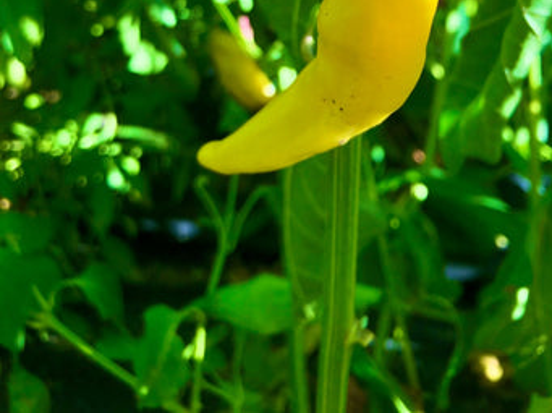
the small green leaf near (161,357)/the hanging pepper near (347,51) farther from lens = The small green leaf.
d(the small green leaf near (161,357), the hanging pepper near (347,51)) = 18.7 centimeters.
